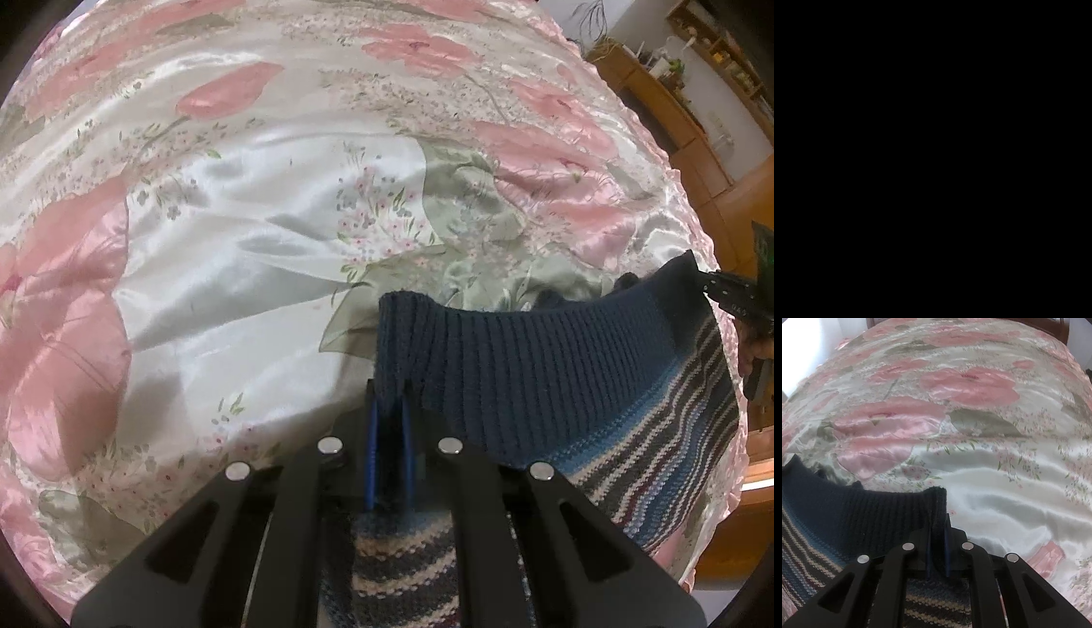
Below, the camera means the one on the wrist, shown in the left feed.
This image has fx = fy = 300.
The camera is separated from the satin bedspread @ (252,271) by 0.123m.
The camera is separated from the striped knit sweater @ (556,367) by 0.156m.
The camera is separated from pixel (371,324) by 0.143m.
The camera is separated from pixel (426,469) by 0.075m.
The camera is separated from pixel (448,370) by 0.135m.
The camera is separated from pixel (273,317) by 0.127m.
